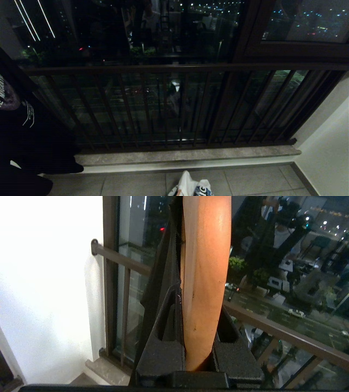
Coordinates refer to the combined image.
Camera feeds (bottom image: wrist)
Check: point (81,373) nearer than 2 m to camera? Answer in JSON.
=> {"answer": true}
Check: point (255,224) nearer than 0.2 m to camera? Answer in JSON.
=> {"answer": false}
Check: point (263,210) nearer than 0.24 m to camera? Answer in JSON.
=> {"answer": false}
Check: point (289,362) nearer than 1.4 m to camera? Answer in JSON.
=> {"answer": true}
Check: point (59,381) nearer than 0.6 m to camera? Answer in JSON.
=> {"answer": false}
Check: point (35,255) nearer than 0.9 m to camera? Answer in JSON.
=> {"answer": true}
